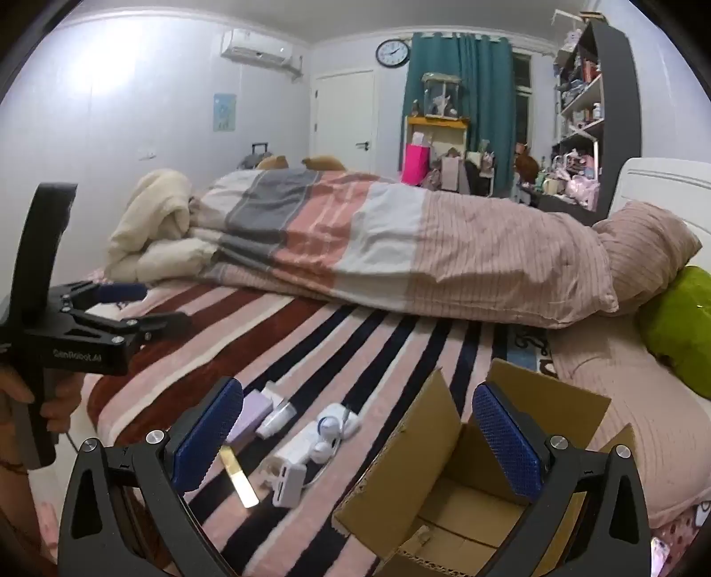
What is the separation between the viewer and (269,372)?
41.9cm

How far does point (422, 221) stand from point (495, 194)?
7.575 feet

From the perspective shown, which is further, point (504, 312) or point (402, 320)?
point (402, 320)

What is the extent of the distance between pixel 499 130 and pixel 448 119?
0.53 metres

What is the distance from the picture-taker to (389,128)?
8.514 ft

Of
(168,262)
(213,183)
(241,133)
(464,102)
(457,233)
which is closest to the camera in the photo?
(457,233)

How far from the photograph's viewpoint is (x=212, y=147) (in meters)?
2.00

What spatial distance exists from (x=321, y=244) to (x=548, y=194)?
1276mm

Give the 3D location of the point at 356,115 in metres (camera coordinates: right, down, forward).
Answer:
(0.024, -2.210, 2.685)

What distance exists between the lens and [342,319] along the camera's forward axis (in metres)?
0.57

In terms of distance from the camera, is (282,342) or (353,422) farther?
(282,342)

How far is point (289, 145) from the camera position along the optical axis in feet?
9.24

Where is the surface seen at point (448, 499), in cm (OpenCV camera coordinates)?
(10.5, 22.1, 23.7)

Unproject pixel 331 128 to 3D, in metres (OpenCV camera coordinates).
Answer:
(-0.289, -2.168, 2.899)

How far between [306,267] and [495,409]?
0.55 m

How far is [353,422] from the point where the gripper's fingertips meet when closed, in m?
0.24

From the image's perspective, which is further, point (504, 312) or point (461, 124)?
point (461, 124)

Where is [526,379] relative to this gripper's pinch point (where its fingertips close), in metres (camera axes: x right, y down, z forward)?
(0.147, 0.029, 0.066)

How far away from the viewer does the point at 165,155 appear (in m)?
1.63

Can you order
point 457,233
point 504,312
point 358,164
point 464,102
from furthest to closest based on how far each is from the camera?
point 358,164, point 464,102, point 457,233, point 504,312

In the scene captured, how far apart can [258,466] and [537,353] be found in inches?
20.95

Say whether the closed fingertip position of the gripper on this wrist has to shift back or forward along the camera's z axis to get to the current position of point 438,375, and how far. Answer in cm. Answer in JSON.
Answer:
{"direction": "forward", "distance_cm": 8.0}

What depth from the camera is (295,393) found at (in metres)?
0.39

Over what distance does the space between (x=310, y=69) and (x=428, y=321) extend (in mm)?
3732

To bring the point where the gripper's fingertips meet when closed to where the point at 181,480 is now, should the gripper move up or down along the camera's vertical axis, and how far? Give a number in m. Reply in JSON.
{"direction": "down", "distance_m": 0.019}

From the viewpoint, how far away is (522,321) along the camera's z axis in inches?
17.75

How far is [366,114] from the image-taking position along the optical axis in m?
2.63
